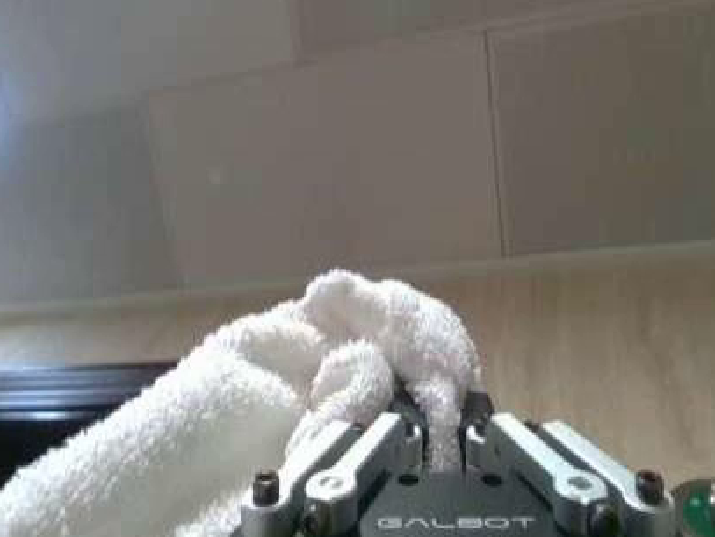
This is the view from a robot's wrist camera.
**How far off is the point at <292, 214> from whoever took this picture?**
986 mm

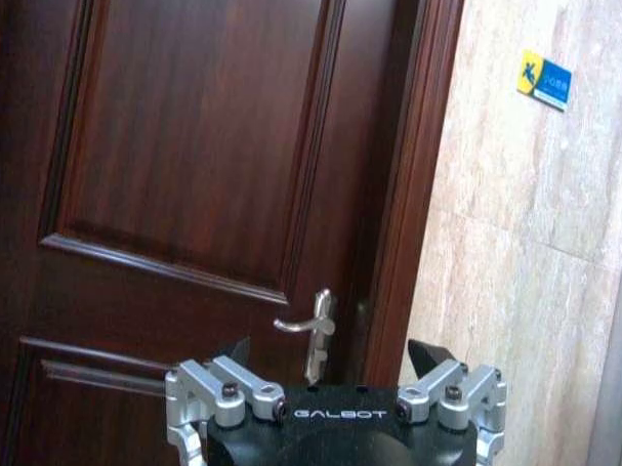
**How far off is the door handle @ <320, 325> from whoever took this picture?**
605 mm

